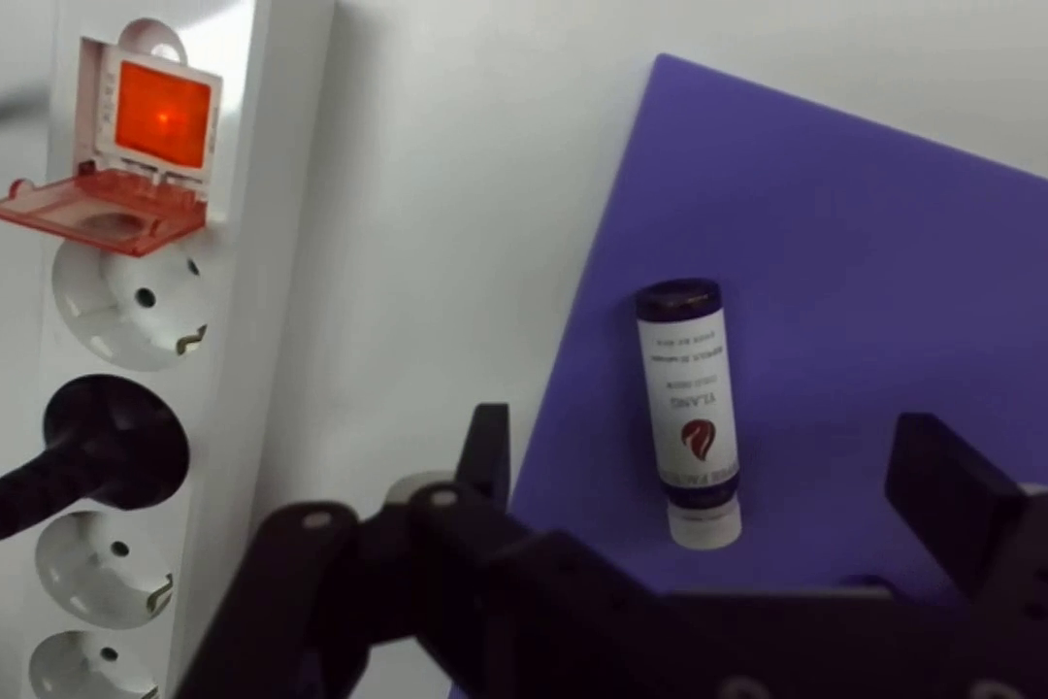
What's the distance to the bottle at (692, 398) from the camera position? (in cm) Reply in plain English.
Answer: Seen from the camera, the bottle at (692, 398) lies at a depth of 20 cm.
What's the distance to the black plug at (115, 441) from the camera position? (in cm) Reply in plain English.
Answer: Seen from the camera, the black plug at (115, 441) lies at a depth of 18 cm.
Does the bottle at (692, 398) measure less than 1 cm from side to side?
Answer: No
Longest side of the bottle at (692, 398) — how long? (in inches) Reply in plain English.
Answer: The longest side of the bottle at (692, 398) is approximately 3 in.
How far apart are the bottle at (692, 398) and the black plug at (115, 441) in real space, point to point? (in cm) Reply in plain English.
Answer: Measured point to point, the bottle at (692, 398) and the black plug at (115, 441) are 15 cm apart.
